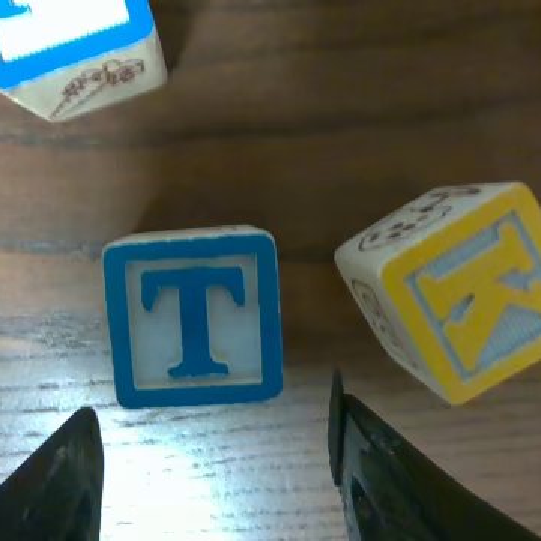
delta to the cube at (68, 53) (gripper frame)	left: 2 cm / up: 7 cm / forward: 1 cm
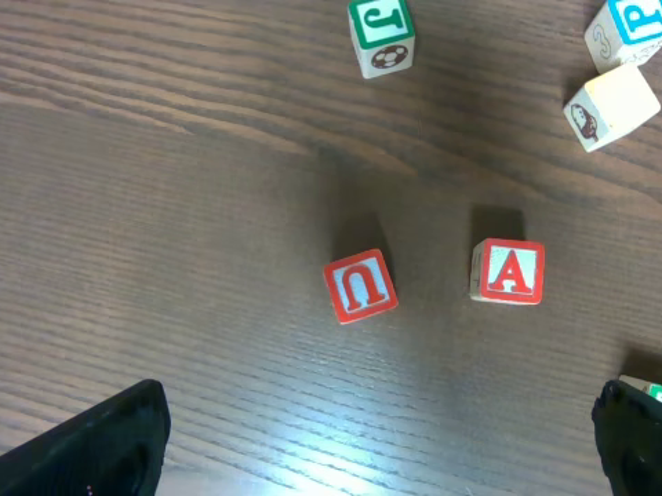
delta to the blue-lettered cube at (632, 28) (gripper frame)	right: 13 cm / up: 7 cm / forward: 19 cm
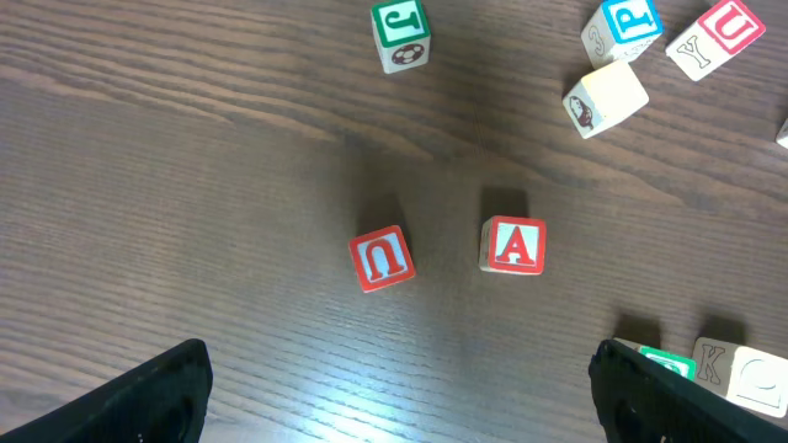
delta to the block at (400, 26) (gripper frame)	right: 0 cm / up: 7 cm / forward: 19 cm
